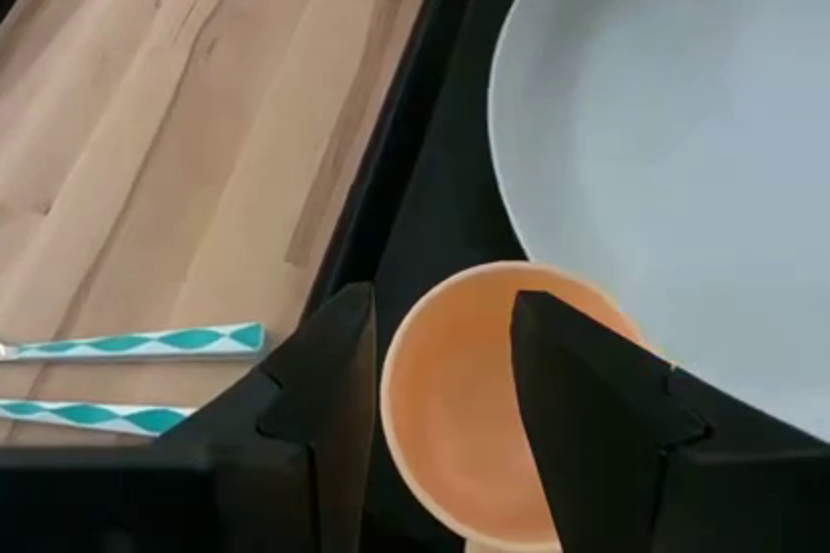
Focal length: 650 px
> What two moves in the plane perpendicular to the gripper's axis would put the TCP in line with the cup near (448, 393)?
1.2 centimeters to the right; 8.8 centimeters down.
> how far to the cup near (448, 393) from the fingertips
13.0 centimeters.
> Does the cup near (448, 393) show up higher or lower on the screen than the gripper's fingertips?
Lower.
